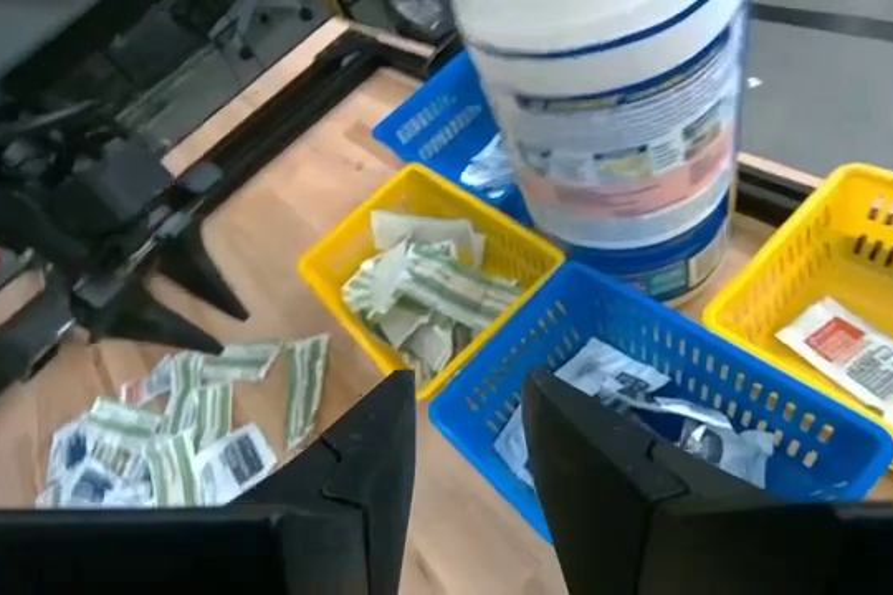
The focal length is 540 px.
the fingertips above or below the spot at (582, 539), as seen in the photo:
Above.
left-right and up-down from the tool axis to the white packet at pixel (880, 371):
20 cm to the right, then 6 cm down.
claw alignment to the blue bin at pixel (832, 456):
15 cm to the right, then 8 cm down.
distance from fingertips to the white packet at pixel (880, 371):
24 cm.
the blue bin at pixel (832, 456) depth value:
21 cm.
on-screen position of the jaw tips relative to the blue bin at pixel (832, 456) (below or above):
Above.
